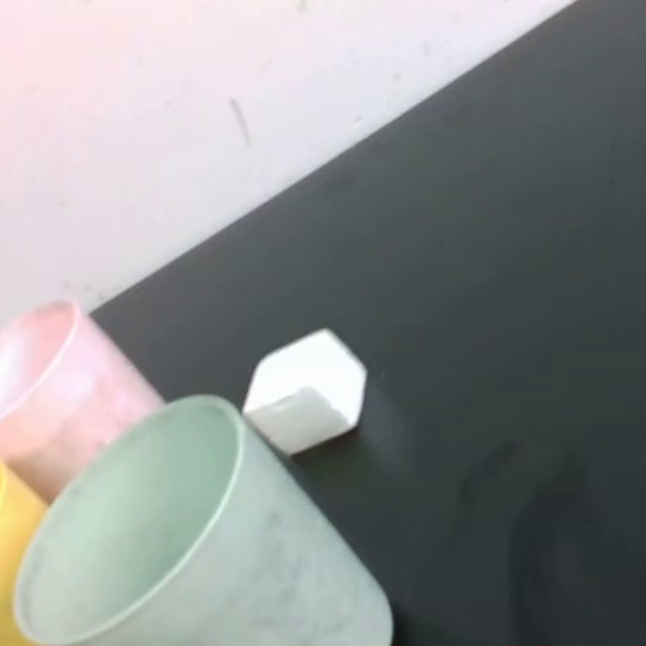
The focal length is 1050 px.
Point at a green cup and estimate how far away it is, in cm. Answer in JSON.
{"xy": [186, 572], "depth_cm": 24.9}
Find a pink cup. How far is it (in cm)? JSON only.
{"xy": [47, 389], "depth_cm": 37.8}
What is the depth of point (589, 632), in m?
0.27
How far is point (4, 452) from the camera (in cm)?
38.1
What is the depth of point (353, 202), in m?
0.51
